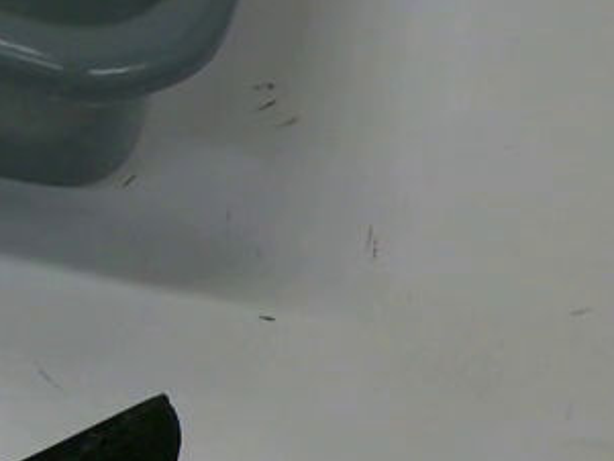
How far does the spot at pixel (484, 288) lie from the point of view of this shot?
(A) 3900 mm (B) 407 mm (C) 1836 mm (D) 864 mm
(B)
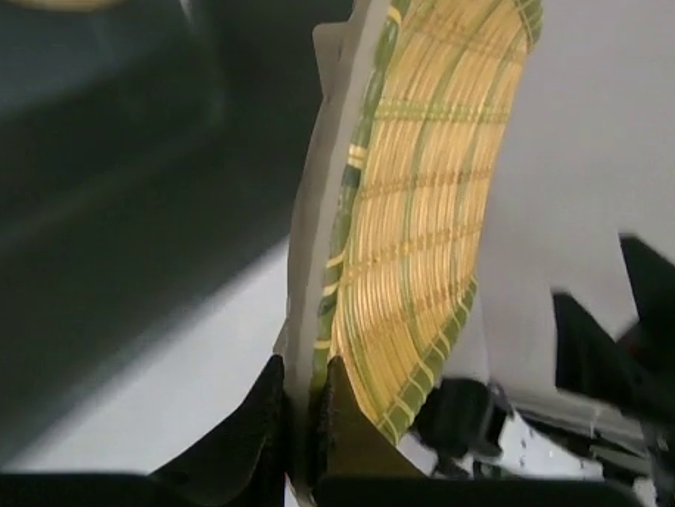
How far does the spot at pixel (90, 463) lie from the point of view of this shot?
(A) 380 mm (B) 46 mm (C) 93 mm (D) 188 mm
(A)
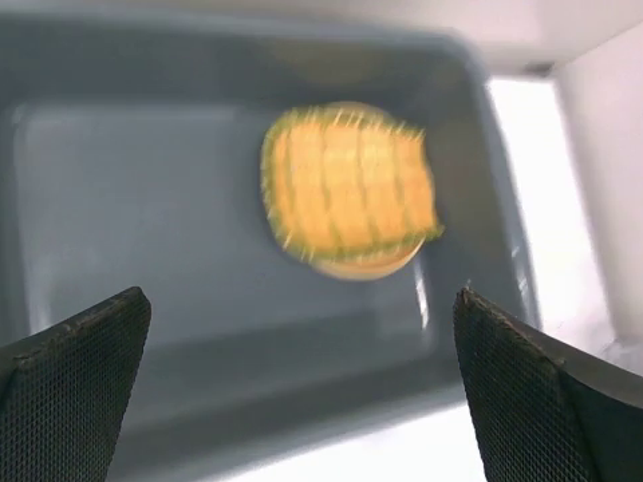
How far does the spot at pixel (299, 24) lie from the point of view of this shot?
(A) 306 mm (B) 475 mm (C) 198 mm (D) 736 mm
(B)
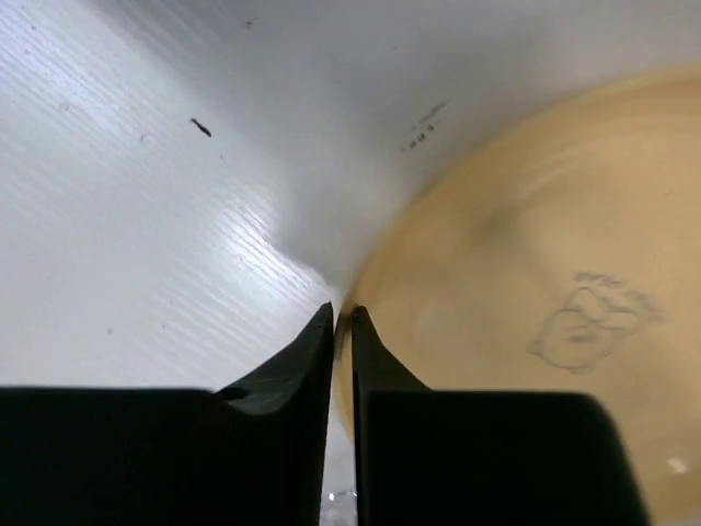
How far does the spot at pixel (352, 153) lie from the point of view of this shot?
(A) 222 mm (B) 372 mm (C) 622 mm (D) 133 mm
(D)
